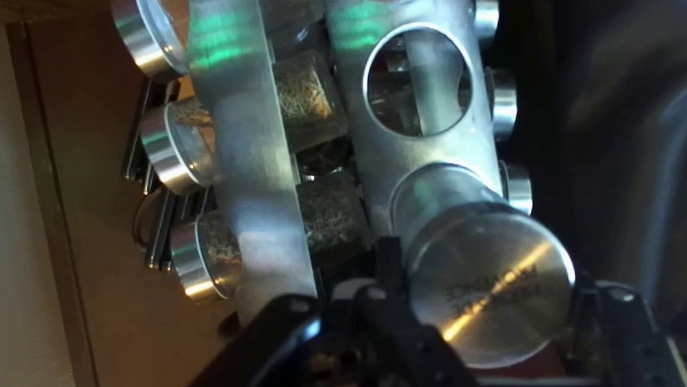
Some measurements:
Which is farther out, the spot at (19, 73) or the metal spice rack @ (342, 29)?
The spot at (19, 73) is farther.
What depth does the camera see the spot at (497, 216) at, in inches?
Its depth is about 5.3 inches.
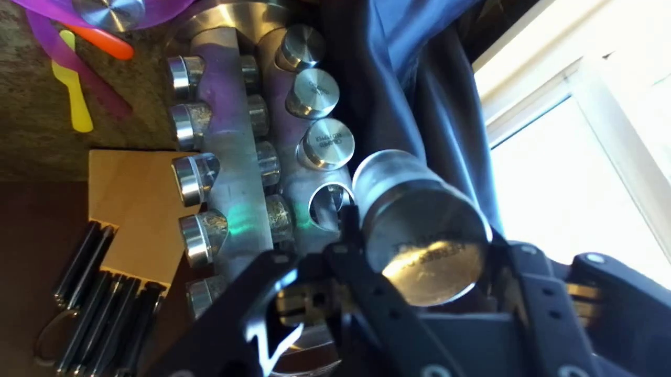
Which is farther out, the spice jar @ (425, 241) or the spot at (352, 323)?
The spice jar @ (425, 241) is farther.
What depth does the camera see the dark curtain @ (399, 99) at, in inches?
Its depth is about 14.8 inches.
